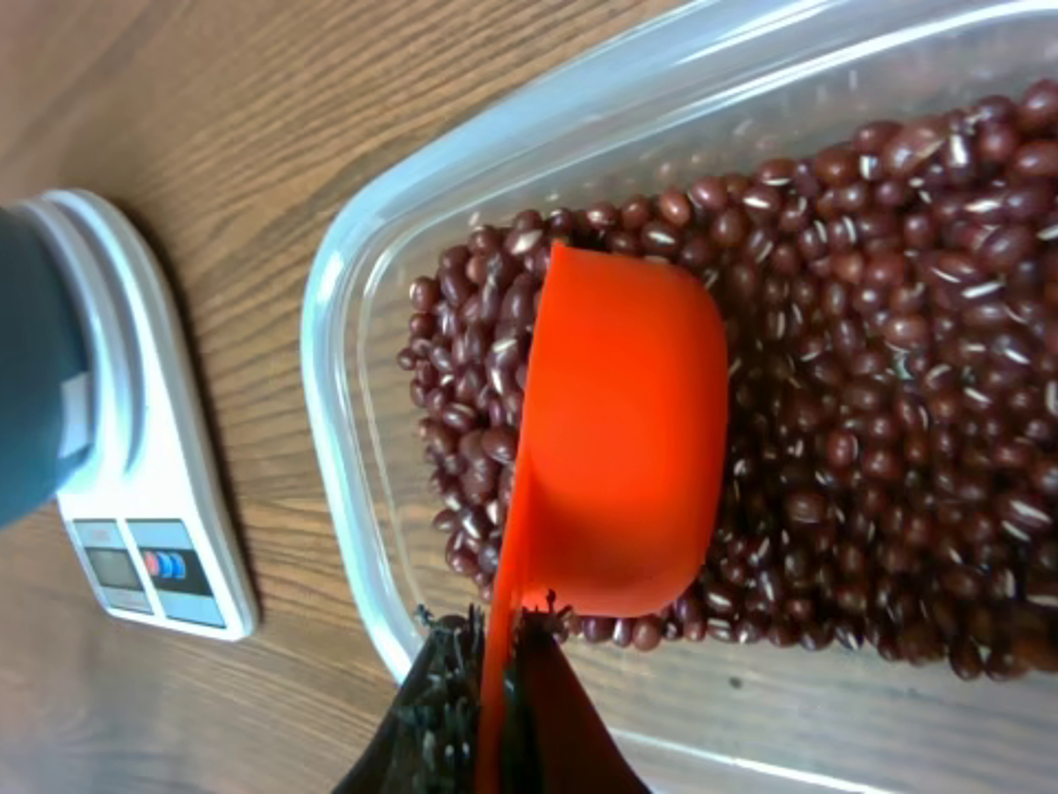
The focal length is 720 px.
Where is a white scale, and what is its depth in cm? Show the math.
Location: (142, 499)
Edge pixels: (61, 191), (177, 630)
Apparent span = sqrt((177 - 61)**2 + (630 - 191)**2) = 454 px
Physical span ~ 21.5 cm
Depth = focal length * physical span / apparent span = 720 * 21.5 / 454 = 34.1 cm
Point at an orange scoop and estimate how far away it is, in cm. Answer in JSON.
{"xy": [611, 517], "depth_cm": 10.7}
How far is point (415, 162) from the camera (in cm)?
12.2
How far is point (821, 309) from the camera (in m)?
0.133
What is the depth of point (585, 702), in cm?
6.9
